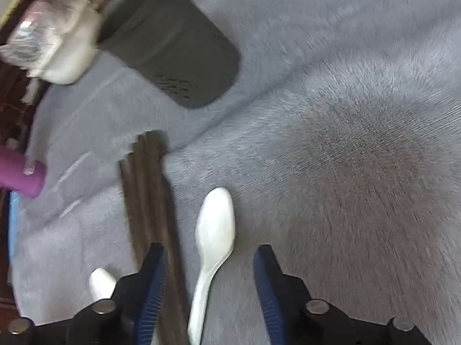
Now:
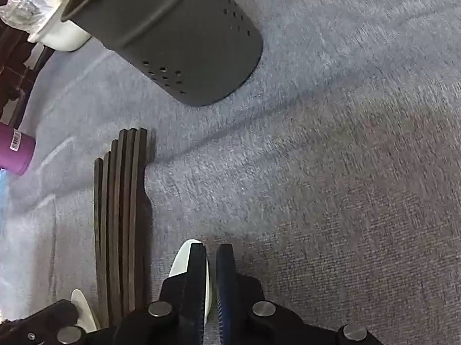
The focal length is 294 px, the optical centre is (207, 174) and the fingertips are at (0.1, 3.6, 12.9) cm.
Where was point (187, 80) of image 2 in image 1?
[190, 87]
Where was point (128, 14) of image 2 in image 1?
[147, 40]
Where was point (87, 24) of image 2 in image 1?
[118, 49]
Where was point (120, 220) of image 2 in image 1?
[148, 199]
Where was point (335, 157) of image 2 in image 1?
[301, 123]
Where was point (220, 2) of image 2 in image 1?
[208, 29]
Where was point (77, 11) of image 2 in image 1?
[111, 40]
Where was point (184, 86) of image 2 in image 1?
[188, 92]
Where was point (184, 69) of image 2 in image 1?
[187, 79]
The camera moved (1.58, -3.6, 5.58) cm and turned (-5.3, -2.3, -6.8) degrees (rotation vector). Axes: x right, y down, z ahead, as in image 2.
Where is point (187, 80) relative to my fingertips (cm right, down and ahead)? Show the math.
In image 1: (190, 87)
Lens distortion: small
With the camera's turn undone = (190, 87) rotated by (5.3, 2.3, 6.8) degrees = (214, 56)
Parallax in x = 214 − 187 = 27 px
Pixels from centre = 214 − 207 = 7 px
Depth = (focal length × move right − pixels from centre × move ahead) ÷ parallax = (294 × 1.58 − 7 × 5.58) ÷ 27 = (464.52 − 39.06) ÷ 27 = 425.46 ÷ 27 = 15.8 cm
Right of the camera ≈ -1.1 cm
Down from the camera ≈ -5.3 cm
Offset = (right, down, depth) − fingertips = (-1.1, -5.3, 15.8) − (0.1, 3.6, 12.9) = (-1.2, -8.9, 2.9) cm
Would closing now pinch that exact spot? no
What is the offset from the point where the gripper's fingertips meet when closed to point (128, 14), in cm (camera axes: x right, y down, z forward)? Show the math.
In image 1: (147, 40)
Lens distortion: too large to triangulate
Estimated depth ≈ 12.0 cm
Right of the camera ≈ -3.7 cm
Down from the camera ≈ -7.5 cm
Offset = (right, down, depth) − fingertips = (-3.7, -7.5, 12.0) − (0.1, 3.6, 12.9) = (-3.8, -11.1, -0.9) cm
Would closing now pinch that exact spot? no
